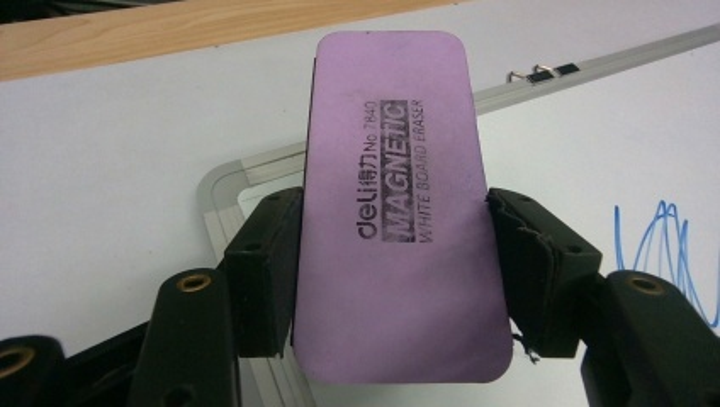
(1) which one closer to camera, point column 379, row 233 or point column 140, row 262? Format: JSON
Solution: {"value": "point column 379, row 233"}
(2) hey which is further back, point column 374, row 158 or point column 506, row 161
Format: JSON
Solution: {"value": "point column 506, row 161"}
(3) Looking from the camera, how much further away is point column 22, row 73 than point column 131, row 190? Answer in centimetres. No need to be exact. Format: JSON
Solution: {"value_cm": 6}
(4) From this vantage point, how far off is point column 359, row 328? Answer in centimetres. No need to be exact. Format: JSON
Solution: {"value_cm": 8}
(5) Taking depth into account, what's the distance between point column 374, row 158 and point column 379, row 233? Answer in centimetres. No need to be exact. Format: JSON
Solution: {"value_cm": 2}
(6) what is distance between point column 140, row 262 and point column 506, row 161
Answer in centimetres. No need to be exact. Format: JSON
Solution: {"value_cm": 19}
